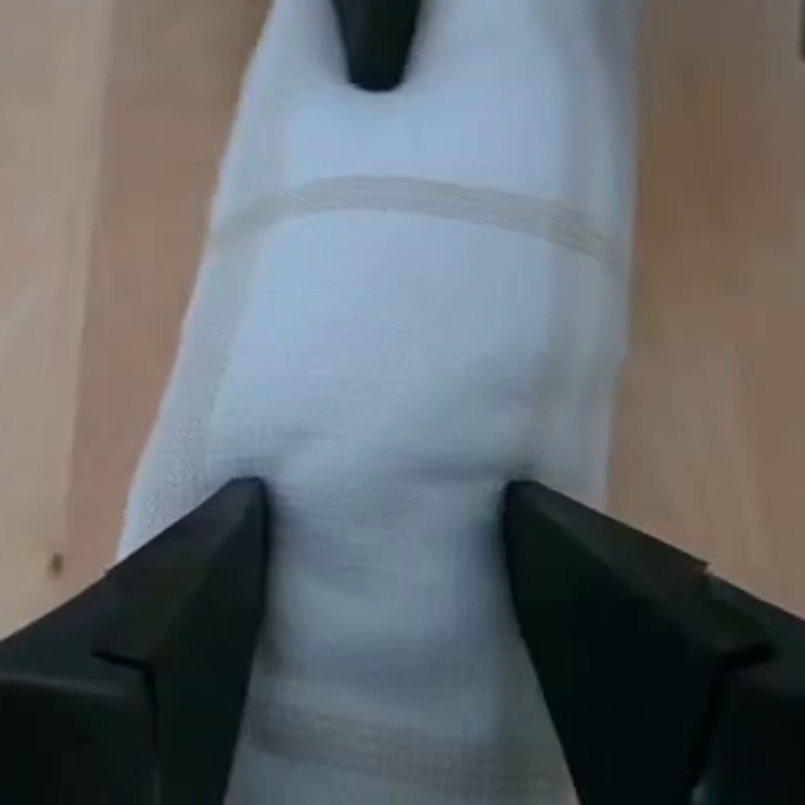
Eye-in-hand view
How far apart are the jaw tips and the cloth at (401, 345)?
Approximately 27 mm.
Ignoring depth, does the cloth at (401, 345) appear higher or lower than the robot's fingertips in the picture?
Higher.
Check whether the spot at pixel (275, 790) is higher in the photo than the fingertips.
No.
